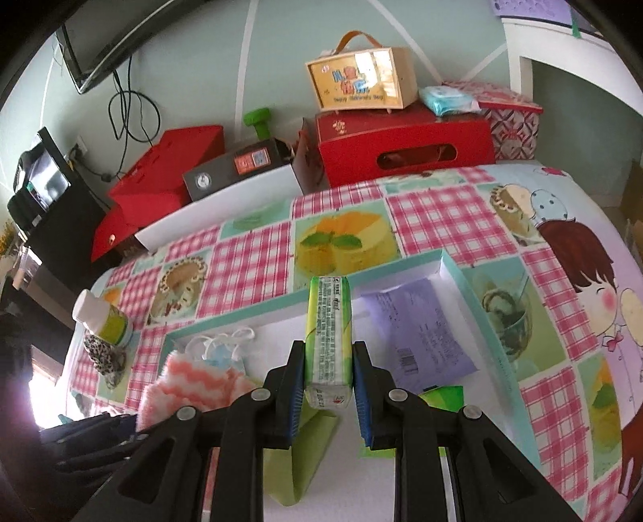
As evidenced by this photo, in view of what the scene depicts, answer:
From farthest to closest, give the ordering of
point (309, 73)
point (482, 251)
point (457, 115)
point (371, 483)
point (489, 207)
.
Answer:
point (309, 73) > point (457, 115) > point (489, 207) > point (482, 251) > point (371, 483)

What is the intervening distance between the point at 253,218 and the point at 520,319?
34.7 centimetres

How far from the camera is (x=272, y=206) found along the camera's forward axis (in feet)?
1.127

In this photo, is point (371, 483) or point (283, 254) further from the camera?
point (283, 254)

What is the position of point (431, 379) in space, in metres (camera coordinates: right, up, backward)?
(0.067, -0.061, -0.138)

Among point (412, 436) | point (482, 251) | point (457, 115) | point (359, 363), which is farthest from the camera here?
point (457, 115)

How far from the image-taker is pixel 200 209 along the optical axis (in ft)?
1.297

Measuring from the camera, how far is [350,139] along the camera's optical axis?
35.5 cm

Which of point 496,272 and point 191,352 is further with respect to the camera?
point 191,352

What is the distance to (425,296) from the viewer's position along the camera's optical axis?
185mm

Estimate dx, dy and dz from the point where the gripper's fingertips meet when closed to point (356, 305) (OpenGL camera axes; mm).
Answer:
(25, 17, -82)

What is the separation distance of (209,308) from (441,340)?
0.242 metres

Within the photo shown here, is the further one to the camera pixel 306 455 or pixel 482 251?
pixel 482 251

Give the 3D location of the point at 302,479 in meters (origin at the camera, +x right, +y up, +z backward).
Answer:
(-0.017, -0.138, -0.132)

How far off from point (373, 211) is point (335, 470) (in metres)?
0.263

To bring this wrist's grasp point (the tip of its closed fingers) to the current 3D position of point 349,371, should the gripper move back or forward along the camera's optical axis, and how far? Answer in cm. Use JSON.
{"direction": "back", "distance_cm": 2.9}

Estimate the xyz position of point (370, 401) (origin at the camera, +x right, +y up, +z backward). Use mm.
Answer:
(15, -39, -74)

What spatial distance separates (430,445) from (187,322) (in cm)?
28.9

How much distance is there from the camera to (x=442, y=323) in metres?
0.167

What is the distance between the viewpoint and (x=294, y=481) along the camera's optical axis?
0.130 metres

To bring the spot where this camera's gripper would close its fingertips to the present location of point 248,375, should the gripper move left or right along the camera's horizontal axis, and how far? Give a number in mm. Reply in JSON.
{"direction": "left", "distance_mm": 69}

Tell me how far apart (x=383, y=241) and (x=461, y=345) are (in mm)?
132

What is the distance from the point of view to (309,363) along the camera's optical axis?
101mm

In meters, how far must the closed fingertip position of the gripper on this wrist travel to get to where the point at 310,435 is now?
0.074

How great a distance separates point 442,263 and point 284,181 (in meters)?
0.281

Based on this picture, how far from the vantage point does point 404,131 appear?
341mm

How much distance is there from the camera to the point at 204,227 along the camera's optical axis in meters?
0.421
